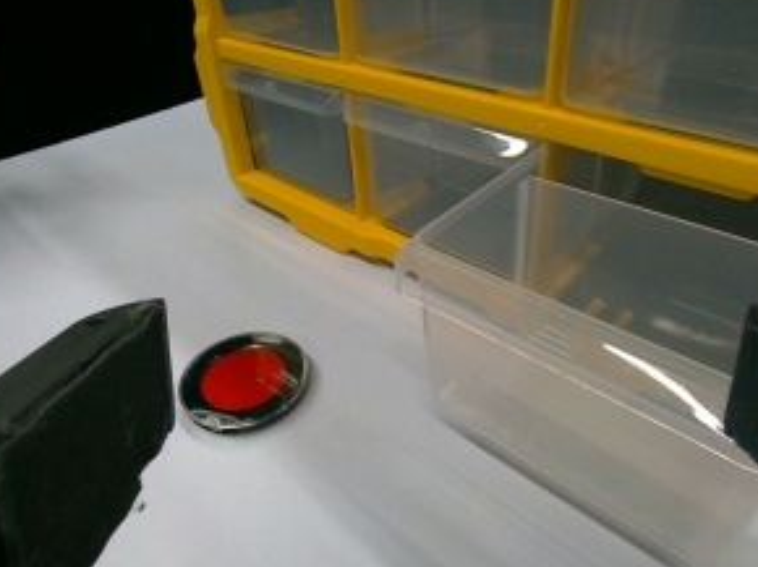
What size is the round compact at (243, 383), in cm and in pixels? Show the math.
Physical size: about 5.9 cm
Opposite edges: (187, 412), (301, 354)
Apparent size = sqrt((301 - 187)^2 + (412 - 354)^2) = 128 px
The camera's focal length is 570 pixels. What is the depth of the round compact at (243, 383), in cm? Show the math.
Depth = focal length * physical size / apparent size = 570 * 5.9 / 128 = 26.3 cm
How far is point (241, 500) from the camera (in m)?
0.23
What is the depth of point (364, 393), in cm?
27.1
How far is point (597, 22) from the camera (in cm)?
20.5
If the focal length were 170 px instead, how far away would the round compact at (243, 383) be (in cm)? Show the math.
Depth = focal length * physical size / apparent size = 170 * 5.9 / 128 = 7.8 cm
